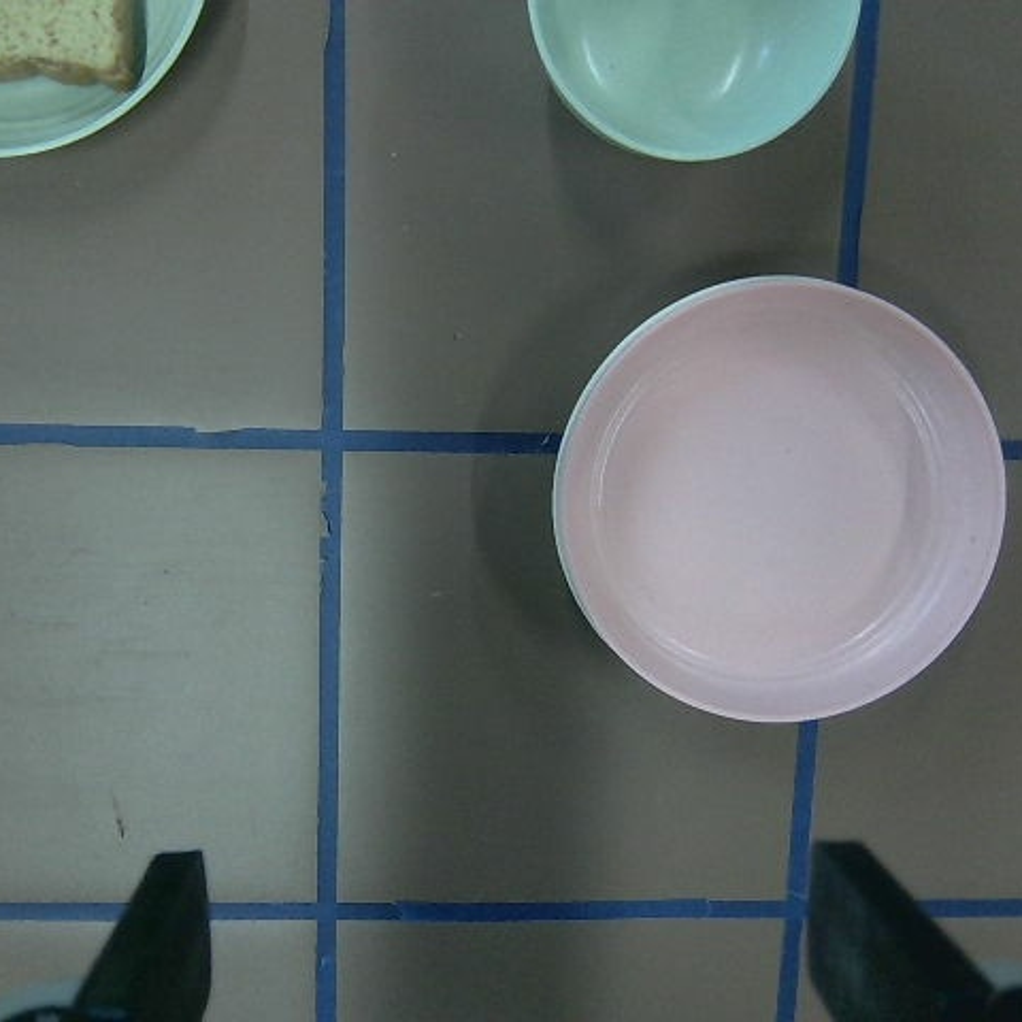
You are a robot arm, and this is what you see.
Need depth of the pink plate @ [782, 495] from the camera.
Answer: around 47.4 cm
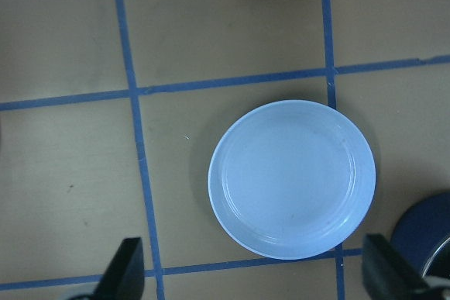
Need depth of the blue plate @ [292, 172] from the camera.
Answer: around 44.9 cm
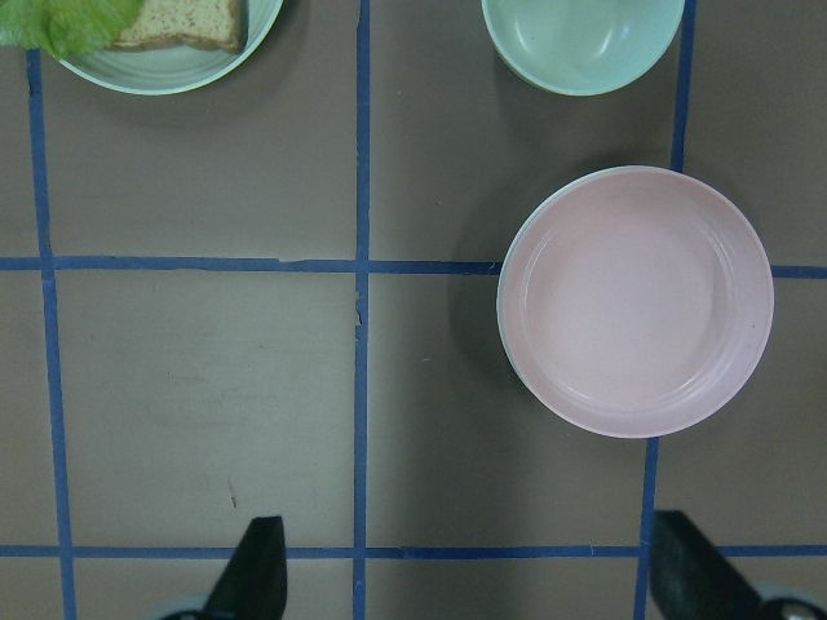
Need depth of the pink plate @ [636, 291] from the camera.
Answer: around 47.1 cm
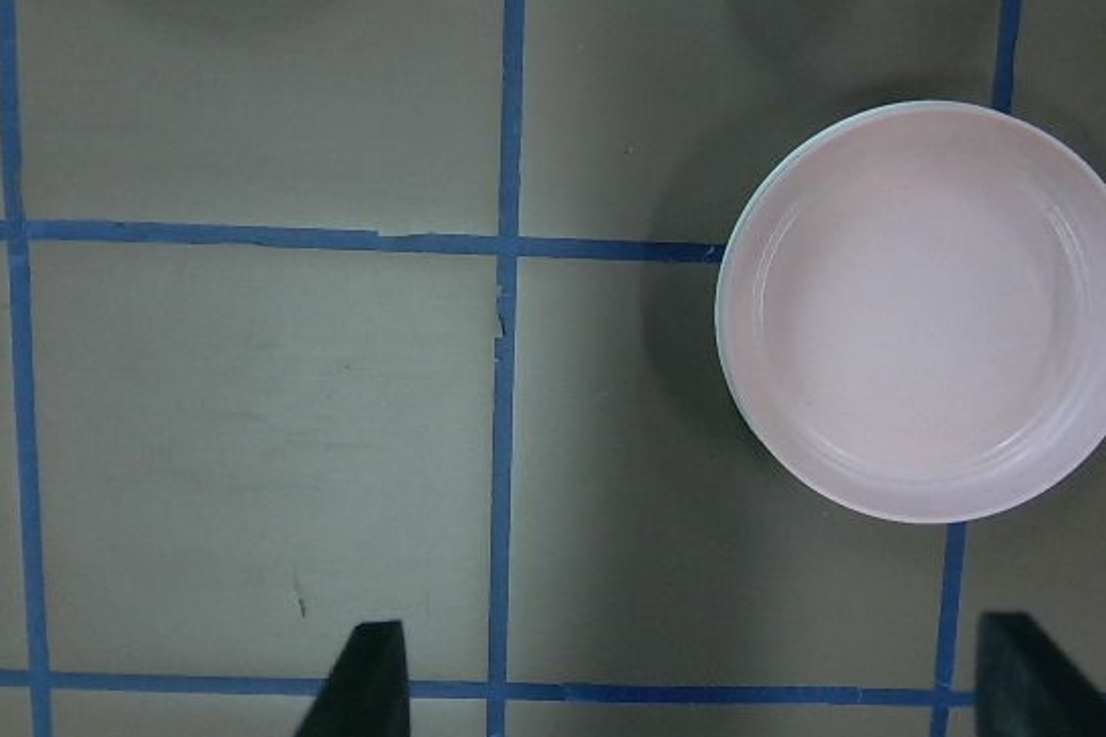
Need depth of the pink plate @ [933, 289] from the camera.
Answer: around 47.2 cm
